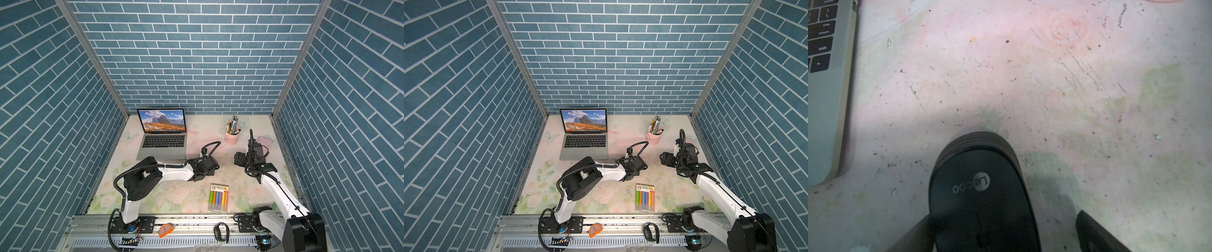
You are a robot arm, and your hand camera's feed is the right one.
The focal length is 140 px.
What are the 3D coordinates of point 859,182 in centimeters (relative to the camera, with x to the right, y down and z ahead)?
(-10.7, 3.3, 10.3)

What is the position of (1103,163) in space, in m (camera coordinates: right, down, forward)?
(0.071, 0.019, 0.102)

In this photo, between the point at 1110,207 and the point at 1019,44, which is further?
the point at 1019,44

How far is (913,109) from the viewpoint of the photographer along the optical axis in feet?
0.38

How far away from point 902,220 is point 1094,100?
6.44 inches

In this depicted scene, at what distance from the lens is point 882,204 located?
0.10 metres

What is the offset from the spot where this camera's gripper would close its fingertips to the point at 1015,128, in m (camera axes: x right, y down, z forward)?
(0.007, -0.055, 0.015)

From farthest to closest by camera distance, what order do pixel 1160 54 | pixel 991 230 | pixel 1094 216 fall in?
pixel 1160 54, pixel 1094 216, pixel 991 230

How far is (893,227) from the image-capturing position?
0.10 m

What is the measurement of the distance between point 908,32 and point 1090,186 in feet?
0.65

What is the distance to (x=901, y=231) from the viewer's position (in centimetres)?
9.5

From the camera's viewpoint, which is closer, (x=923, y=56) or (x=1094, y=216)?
(x=1094, y=216)

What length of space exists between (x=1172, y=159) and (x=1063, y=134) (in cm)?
7.8

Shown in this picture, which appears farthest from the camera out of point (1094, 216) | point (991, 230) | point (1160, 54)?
point (1160, 54)

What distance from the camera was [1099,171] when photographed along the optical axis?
10.1 centimetres

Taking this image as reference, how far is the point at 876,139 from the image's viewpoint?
0.362ft

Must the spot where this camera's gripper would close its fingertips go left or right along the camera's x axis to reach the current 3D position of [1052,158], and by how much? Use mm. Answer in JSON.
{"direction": "right", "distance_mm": 34}

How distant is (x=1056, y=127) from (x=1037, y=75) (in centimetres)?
4.5

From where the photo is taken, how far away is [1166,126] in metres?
0.11

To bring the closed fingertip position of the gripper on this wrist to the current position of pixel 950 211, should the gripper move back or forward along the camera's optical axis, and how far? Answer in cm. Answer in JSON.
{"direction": "back", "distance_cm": 2.0}

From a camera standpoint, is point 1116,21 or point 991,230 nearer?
point 991,230

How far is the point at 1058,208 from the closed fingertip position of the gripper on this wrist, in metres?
0.04

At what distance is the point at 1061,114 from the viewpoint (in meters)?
0.11

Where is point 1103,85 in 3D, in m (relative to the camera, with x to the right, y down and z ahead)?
(0.081, -0.038, 0.116)

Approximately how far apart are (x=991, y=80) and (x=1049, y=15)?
83 mm

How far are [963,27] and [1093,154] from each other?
15.2 centimetres

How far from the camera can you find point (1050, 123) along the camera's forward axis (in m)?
0.11
